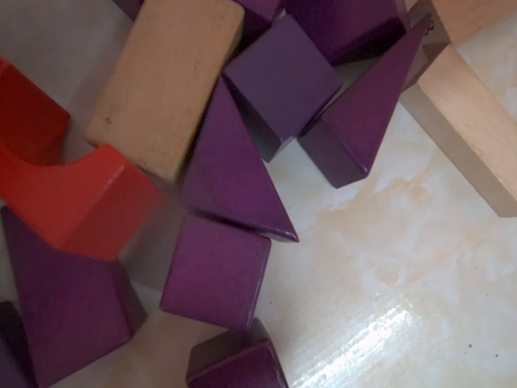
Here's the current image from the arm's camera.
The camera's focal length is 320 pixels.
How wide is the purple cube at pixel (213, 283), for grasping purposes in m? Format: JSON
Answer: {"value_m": 0.029}
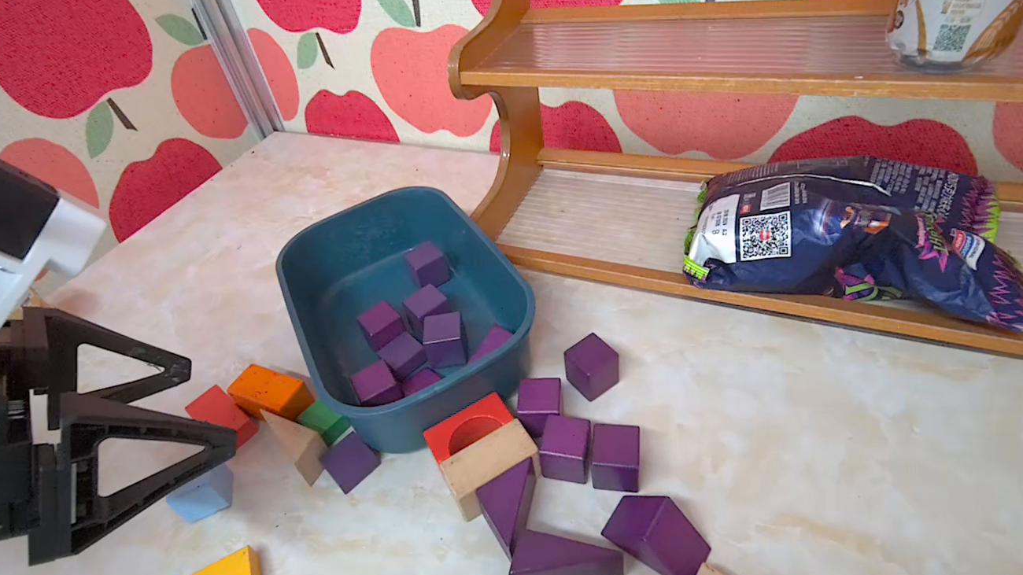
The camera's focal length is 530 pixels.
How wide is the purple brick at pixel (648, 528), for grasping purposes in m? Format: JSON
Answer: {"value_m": 0.035}
